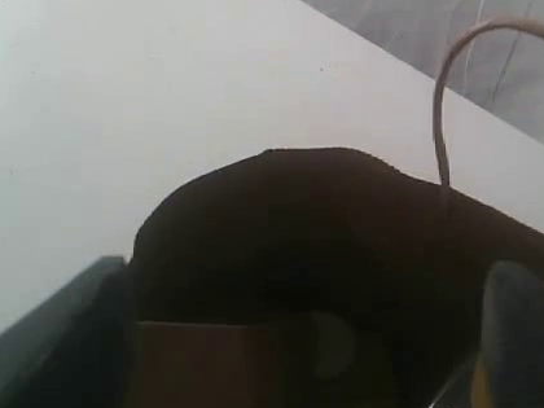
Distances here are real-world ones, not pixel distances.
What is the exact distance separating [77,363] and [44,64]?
65.7 cm

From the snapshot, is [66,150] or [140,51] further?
[140,51]

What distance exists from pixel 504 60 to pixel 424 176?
23.1 centimetres

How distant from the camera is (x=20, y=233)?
1.836 ft

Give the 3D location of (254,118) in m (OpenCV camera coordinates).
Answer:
(-0.018, -0.087, 0.643)

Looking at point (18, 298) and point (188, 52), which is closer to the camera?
point (18, 298)

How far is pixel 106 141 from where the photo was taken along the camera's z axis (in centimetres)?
62.2

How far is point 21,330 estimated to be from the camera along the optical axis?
93mm

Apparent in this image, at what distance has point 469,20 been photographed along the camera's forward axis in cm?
72.7

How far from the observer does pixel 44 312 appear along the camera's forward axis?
0.322 feet

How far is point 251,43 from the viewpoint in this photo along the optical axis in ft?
2.351

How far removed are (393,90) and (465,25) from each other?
0.497ft

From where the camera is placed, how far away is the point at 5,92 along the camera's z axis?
66.4 cm

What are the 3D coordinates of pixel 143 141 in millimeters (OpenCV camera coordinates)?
(-124, -60, 622)

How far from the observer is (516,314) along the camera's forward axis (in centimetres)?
10.4

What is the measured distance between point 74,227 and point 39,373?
0.498 m

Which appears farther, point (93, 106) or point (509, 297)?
point (93, 106)
